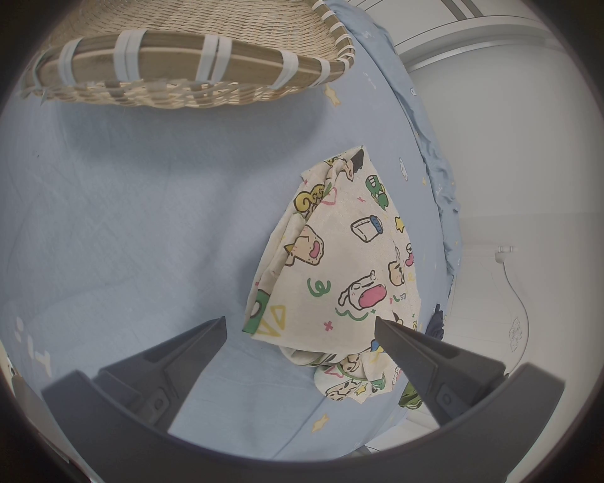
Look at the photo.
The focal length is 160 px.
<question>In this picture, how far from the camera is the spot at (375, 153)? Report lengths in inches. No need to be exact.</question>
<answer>about 9 in</answer>
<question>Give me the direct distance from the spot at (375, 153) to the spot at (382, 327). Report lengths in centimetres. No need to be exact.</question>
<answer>about 25 cm</answer>
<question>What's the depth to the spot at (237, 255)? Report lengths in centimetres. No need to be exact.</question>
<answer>about 11 cm</answer>
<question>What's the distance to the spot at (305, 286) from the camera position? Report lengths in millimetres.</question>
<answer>about 110 mm</answer>
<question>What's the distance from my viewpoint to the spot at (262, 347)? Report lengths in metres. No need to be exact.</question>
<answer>about 0.11 m</answer>
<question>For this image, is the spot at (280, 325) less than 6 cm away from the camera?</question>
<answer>no</answer>
